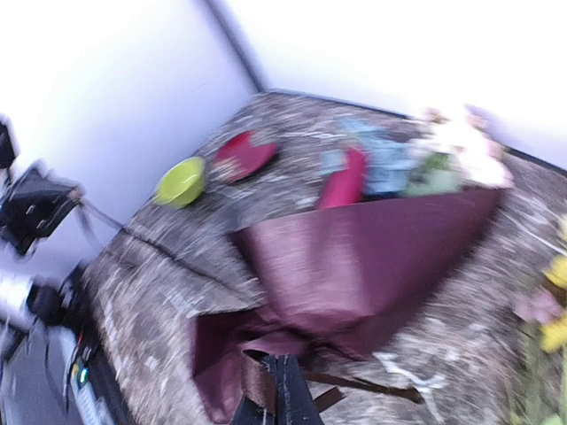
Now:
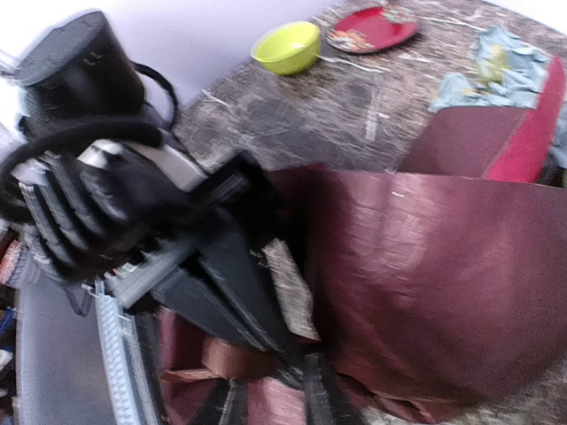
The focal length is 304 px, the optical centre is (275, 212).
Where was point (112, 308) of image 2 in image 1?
[87, 399]
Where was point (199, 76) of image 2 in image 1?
[123, 207]
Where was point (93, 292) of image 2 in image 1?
[72, 392]
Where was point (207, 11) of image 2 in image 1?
[120, 154]
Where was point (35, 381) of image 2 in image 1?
out of view
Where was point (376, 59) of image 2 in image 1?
[247, 182]
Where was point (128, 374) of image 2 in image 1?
out of view
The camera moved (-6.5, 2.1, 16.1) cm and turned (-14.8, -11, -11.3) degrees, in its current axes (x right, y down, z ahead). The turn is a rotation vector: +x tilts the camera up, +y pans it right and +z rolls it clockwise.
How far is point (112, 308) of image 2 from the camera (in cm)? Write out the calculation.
In image 1: (87, 399)
Lens distortion: too large to triangulate
Depth ≈ 38.4 cm
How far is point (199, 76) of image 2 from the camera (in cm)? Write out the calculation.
In image 1: (123, 207)
Lens distortion: too large to triangulate
Depth ≈ 58.7 cm
